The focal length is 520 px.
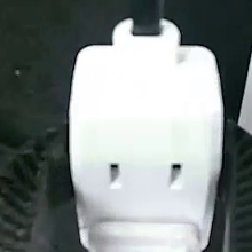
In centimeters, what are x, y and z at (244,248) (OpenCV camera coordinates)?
(2.1, 2.1, 9.4)

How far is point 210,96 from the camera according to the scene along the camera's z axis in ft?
0.347

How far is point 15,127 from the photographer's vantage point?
0.154 m

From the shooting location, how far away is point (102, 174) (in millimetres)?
112

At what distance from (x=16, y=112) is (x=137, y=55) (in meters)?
0.058

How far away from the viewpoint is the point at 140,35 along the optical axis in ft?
0.343

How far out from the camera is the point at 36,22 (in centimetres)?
14.3

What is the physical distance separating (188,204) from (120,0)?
2.37 inches

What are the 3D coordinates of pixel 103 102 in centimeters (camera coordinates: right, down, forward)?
(-0.5, -0.5, 10.6)

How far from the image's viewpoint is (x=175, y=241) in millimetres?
117

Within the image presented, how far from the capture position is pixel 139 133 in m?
0.107

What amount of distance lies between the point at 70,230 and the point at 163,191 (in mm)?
63

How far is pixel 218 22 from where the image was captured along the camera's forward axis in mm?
145

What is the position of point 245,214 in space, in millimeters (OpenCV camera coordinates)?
(23, 17, 101)

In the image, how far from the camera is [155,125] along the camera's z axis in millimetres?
106
